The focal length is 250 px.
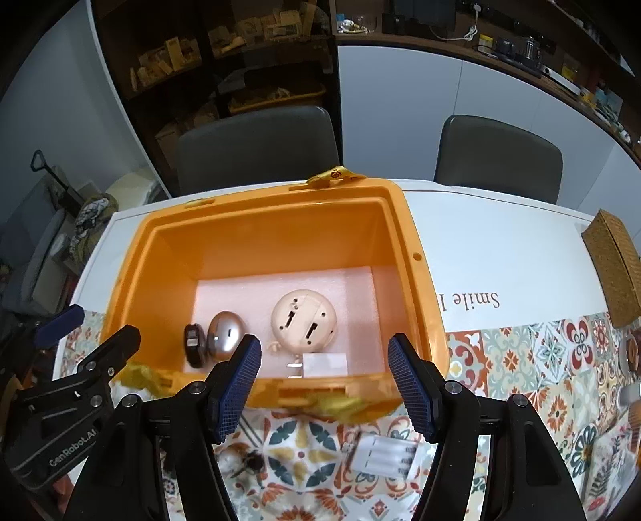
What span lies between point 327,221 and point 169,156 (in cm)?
110.6

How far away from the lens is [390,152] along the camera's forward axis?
0.79 m

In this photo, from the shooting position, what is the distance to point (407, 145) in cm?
76.0

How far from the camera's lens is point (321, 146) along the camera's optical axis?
0.47 m

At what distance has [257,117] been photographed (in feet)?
1.42

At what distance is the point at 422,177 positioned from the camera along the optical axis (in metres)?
0.88

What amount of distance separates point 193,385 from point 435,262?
347 mm

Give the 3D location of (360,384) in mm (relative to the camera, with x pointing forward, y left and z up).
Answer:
(133, -21, -63)

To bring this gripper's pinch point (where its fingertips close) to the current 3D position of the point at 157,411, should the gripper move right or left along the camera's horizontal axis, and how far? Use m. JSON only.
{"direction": "left", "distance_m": 0.060}

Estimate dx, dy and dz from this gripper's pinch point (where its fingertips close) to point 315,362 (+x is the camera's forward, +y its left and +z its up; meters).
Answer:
(0.111, 0.010, -0.051)

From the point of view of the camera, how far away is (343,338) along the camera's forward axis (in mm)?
285

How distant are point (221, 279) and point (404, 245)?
0.26 metres

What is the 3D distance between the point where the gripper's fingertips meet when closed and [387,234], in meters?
0.13

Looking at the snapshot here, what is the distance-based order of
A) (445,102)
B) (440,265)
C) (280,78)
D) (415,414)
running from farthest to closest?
(280,78), (445,102), (440,265), (415,414)

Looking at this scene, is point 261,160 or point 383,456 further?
point 261,160

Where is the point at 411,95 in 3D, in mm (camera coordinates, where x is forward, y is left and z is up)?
(591, -273, 568)

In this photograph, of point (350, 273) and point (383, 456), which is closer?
point (383, 456)

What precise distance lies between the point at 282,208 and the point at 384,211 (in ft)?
0.33

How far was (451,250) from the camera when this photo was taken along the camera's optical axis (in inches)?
13.77

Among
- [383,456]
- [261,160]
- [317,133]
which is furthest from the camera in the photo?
[261,160]

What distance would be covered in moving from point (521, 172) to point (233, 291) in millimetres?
628

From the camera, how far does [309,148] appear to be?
0.47 m

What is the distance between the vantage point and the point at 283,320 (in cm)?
26.0

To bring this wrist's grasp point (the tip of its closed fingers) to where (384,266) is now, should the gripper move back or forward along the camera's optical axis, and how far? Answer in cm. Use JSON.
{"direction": "forward", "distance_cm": 11.6}

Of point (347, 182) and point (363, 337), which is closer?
point (347, 182)

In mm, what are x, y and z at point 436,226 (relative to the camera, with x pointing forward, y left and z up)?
(376, -187, 83)

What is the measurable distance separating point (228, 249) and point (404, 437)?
0.993 feet
